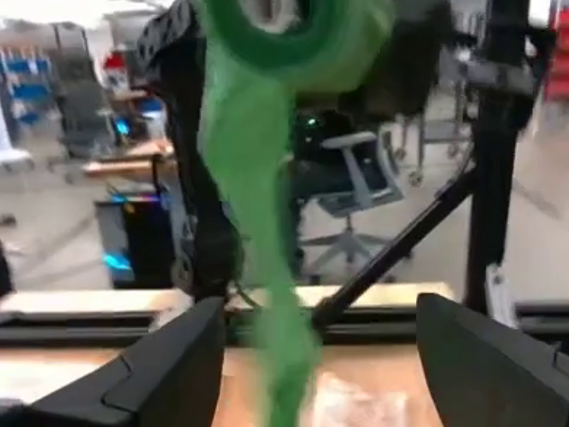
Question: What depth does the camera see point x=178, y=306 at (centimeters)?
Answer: About 71.2 centimeters from the camera.

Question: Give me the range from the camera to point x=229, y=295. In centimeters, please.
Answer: The camera is 64.7 centimeters from point x=229, y=295.

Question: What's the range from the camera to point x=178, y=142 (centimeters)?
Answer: About 57.2 centimeters from the camera.

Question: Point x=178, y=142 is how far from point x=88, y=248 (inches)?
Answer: Best guess: 117.0 inches.

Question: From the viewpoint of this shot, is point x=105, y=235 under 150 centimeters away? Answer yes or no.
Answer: no

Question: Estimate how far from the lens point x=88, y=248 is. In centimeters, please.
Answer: I'd say 325.1 centimeters.

